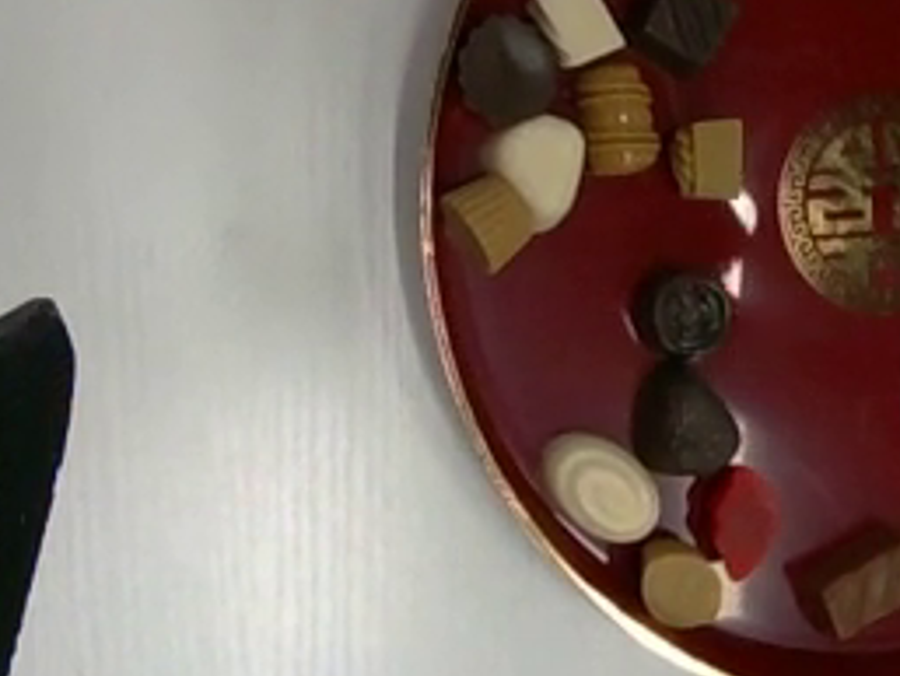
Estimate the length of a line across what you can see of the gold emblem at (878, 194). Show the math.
Physical size ~ 6.8 cm
Opposite edges: (878, 96), (878, 313)
Size in pixels = 313 - 96 = 217 px
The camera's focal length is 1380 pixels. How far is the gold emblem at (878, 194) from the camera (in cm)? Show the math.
Distance from the camera = focal length * physical size / size in pixels = 1380 * 6.8 / 217 = 43.2 cm
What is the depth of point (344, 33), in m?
0.392
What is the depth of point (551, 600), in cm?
40.4
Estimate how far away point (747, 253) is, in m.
0.418
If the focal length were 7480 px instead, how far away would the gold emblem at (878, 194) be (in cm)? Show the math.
Distance from the camera = focal length * physical size / size in pixels = 7480 * 6.8 / 217 = 234.4 cm
